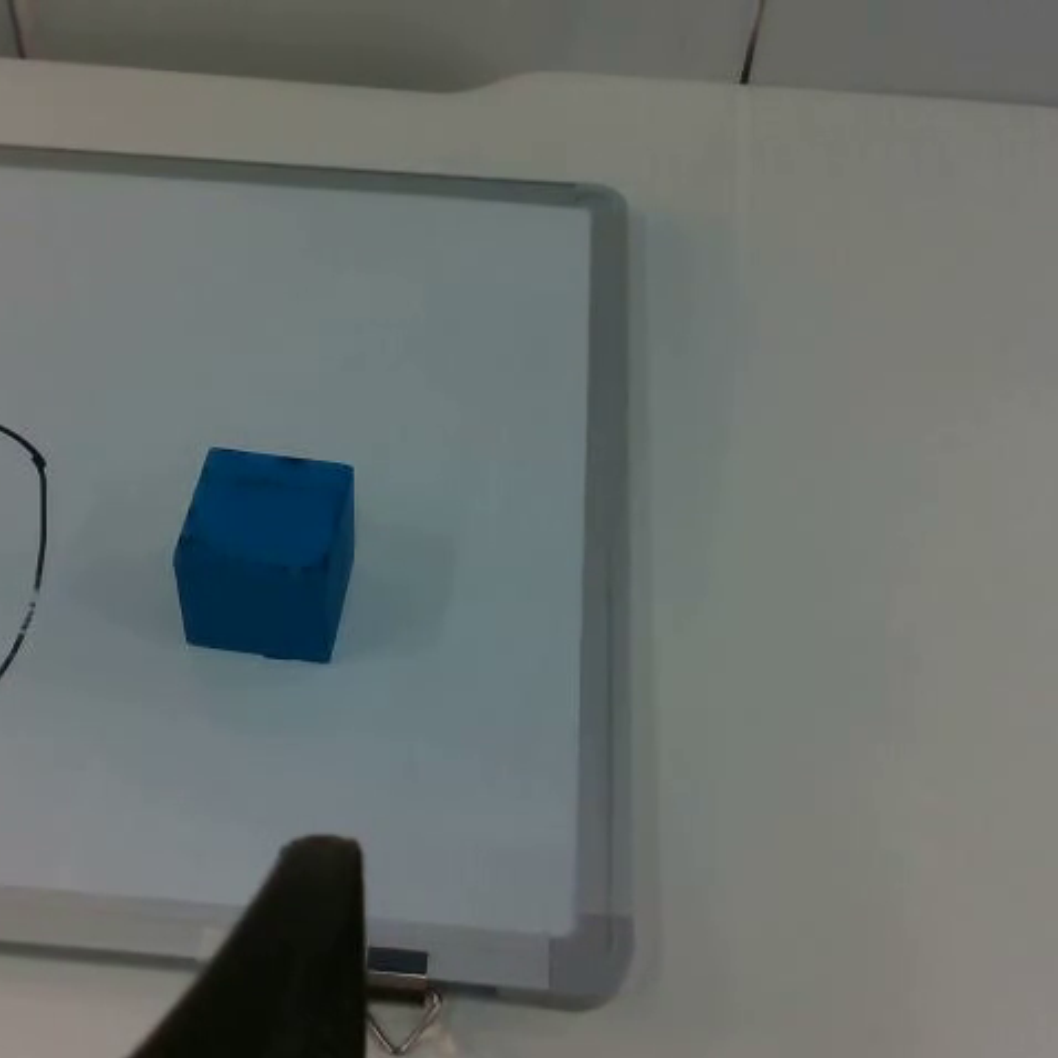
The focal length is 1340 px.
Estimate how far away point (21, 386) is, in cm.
53.8
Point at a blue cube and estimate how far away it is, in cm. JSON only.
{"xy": [268, 556], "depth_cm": 41.7}
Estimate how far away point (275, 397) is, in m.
0.54
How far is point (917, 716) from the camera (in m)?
0.45
